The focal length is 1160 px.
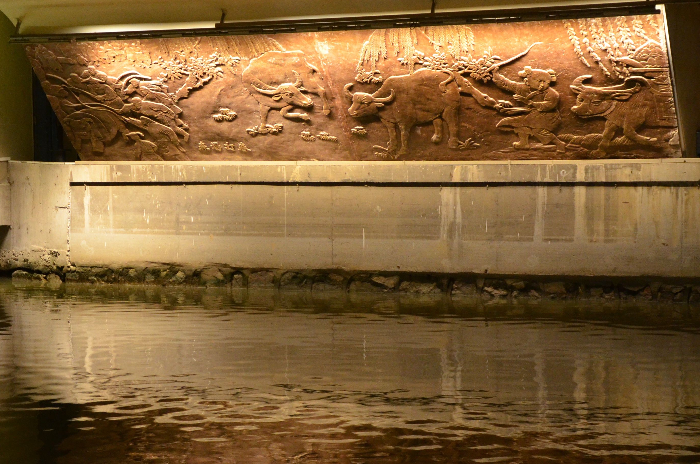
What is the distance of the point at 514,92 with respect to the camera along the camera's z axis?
15.3 metres

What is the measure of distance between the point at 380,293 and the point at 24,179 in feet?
19.8

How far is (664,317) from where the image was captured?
43.2 ft

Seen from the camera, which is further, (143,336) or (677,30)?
(677,30)

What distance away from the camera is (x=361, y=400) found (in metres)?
8.43

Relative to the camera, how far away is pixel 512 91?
15312mm

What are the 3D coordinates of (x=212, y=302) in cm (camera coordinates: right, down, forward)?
(-175, 90, 1467)

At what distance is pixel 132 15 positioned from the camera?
16115 millimetres

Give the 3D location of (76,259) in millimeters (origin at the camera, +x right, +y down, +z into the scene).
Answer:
(-4182, 418, 17522)

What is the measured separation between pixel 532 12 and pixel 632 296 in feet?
12.3

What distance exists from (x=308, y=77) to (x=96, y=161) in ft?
12.7

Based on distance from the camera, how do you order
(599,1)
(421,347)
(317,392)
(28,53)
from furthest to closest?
(28,53), (599,1), (421,347), (317,392)

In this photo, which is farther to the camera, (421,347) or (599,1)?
(599,1)

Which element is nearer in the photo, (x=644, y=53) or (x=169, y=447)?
(x=169, y=447)

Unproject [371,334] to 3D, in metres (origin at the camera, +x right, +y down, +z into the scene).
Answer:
(0.21, 1.04, 11.78)

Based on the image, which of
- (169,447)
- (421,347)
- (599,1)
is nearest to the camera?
(169,447)

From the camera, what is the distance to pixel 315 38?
613 inches

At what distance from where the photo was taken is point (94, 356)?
10365 millimetres

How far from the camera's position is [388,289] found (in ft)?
52.1

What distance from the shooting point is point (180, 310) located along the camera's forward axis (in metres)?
13.9

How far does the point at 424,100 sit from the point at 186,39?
11.3 ft

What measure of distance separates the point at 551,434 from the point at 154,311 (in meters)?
7.31

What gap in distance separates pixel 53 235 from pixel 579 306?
8.13m
